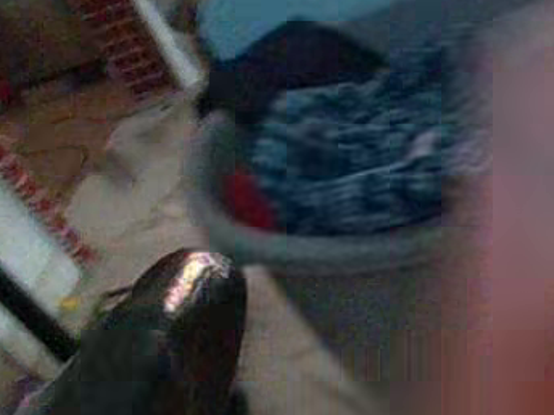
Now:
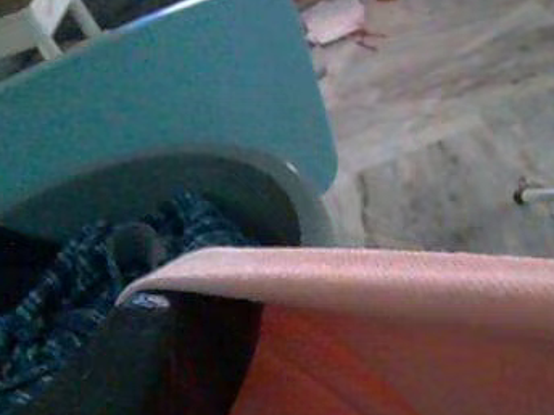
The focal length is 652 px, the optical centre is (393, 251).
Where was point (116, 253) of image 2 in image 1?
[453, 46]
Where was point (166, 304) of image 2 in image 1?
on the gripper
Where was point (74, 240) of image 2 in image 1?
[411, 39]
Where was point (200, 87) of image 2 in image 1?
out of view
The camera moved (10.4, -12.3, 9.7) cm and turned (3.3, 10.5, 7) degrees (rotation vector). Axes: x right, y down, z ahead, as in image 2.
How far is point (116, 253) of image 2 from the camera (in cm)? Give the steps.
Match in image 1: (453, 46)
Lens distortion: small
Without the rotation = (453, 46) rotated by (-3.3, -10.5, -7) degrees = (311, 88)
Disparity in x = 311 - 116 = 195 px
Pixels from centre = 311 - 393 = -82 px
Depth = (focal length * move right - pixels from centre * move ahead) / disparity = (652 * 10.4 - (-82) * 9.7) / 195 = (6780.8 - (-795.4)) / 195 = 7576.2 / 195 = 38.9 cm
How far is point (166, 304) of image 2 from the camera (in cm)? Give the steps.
Match in image 1: it moves with the camera, so can't triangulate
Depth by eye: about 7.2 cm
